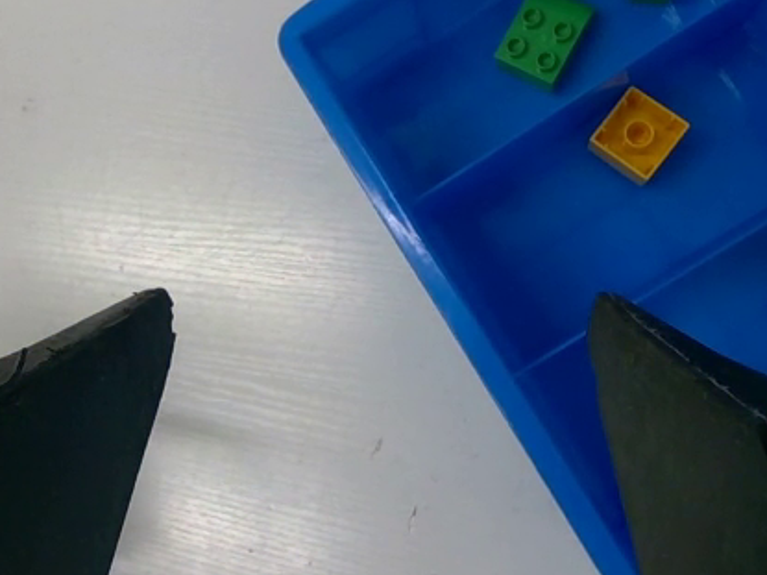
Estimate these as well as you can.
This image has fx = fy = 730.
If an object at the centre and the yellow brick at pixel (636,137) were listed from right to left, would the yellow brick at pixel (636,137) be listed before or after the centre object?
before
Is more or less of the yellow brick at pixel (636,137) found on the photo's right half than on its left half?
more
